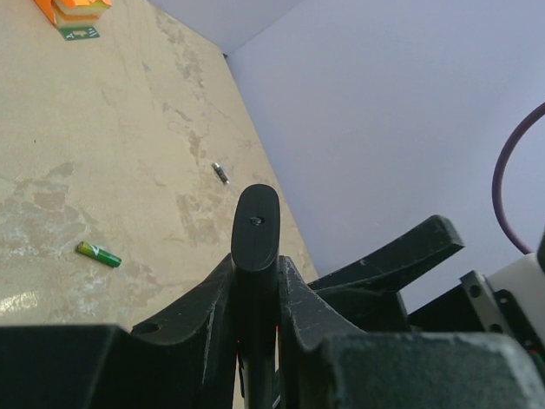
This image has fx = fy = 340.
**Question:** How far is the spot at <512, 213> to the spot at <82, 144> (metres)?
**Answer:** 0.753 metres

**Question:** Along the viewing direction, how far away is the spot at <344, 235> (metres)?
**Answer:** 0.807 metres

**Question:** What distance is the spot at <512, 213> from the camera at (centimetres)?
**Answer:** 66.1 centimetres

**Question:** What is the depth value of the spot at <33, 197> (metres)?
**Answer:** 0.307 metres

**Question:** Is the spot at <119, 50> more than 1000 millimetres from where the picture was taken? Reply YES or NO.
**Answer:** NO

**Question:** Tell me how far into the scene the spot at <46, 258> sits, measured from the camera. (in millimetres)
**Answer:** 295 millimetres

